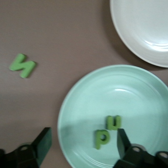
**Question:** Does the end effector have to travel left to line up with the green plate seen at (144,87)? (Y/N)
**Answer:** N.

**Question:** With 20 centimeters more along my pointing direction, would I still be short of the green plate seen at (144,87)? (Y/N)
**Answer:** N.

